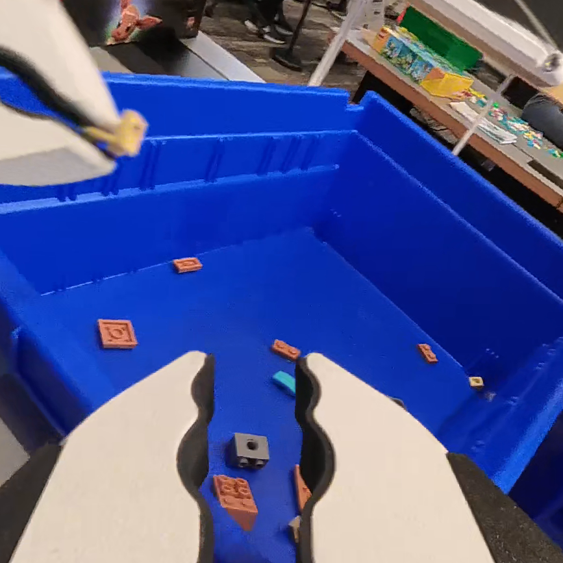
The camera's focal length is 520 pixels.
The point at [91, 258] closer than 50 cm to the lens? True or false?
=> true
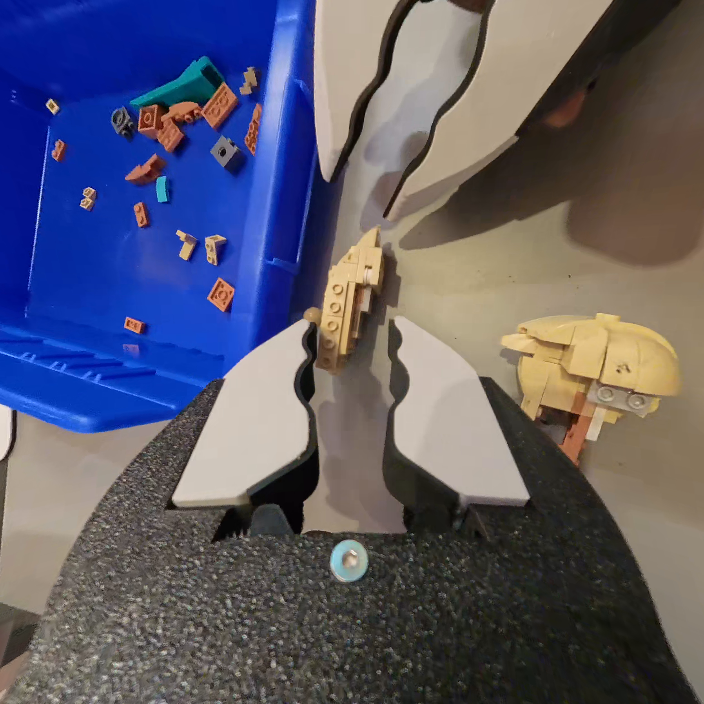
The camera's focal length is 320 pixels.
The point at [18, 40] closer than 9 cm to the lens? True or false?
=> false
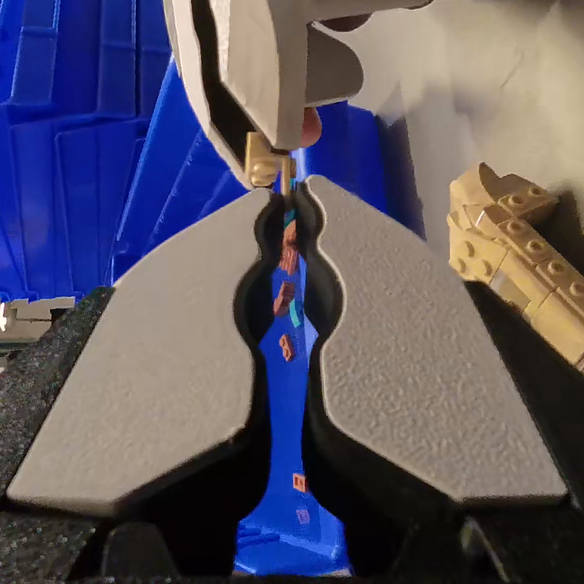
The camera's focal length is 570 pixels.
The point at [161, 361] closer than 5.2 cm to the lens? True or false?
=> false
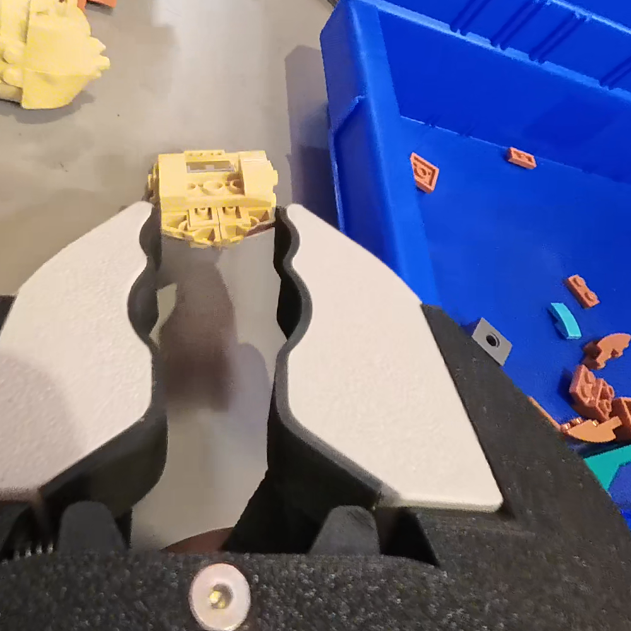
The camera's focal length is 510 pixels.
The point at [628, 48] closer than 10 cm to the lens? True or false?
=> false
